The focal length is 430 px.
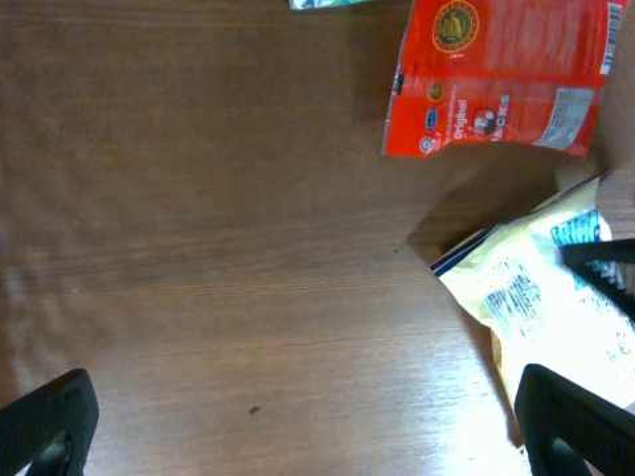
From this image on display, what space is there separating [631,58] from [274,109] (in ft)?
0.88

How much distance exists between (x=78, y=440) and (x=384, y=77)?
0.923ft

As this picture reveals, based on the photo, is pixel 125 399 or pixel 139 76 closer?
pixel 139 76

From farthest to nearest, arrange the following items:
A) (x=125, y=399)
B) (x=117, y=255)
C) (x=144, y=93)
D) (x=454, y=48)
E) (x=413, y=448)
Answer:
(x=413, y=448), (x=125, y=399), (x=117, y=255), (x=144, y=93), (x=454, y=48)

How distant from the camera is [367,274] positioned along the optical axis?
1.088ft

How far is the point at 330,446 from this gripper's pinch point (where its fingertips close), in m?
0.30

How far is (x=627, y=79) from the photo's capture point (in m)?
0.33

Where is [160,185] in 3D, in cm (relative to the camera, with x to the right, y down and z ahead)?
(-10.9, -3.7, 29.7)

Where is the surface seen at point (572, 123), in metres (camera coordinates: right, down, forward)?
(0.173, -0.078, 0.292)

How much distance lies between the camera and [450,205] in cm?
32.9

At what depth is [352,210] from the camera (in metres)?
0.32

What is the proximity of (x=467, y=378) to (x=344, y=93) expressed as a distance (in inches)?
10.00

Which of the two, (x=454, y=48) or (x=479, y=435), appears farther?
(x=479, y=435)

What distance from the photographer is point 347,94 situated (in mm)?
301

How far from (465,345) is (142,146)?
293mm

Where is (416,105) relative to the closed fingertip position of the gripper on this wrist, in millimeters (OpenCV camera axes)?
(65, -119, 180)

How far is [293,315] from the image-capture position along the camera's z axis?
1.087 ft

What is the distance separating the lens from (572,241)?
0.31m

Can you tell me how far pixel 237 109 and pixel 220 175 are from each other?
1.85 inches

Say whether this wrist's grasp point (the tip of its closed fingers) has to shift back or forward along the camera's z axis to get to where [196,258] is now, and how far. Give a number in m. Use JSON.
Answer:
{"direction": "forward", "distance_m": 0.217}

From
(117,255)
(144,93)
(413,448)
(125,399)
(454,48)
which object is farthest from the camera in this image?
(413,448)

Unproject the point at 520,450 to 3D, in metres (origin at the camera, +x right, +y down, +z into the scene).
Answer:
(0.184, 0.193, 0.390)

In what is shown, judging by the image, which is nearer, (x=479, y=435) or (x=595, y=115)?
(x=595, y=115)

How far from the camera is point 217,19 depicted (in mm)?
280

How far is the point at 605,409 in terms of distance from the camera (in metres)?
0.07

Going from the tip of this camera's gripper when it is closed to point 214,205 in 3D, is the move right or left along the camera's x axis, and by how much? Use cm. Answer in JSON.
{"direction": "left", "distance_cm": 7.0}

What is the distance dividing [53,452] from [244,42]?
0.874 feet
